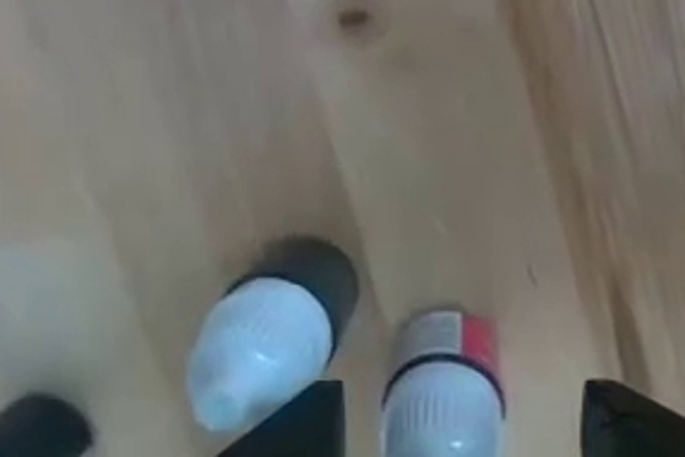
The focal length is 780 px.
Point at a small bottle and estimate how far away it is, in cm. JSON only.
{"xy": [444, 400], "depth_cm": 10.5}
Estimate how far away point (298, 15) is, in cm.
12.4
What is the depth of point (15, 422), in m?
0.14
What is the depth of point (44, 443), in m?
0.14
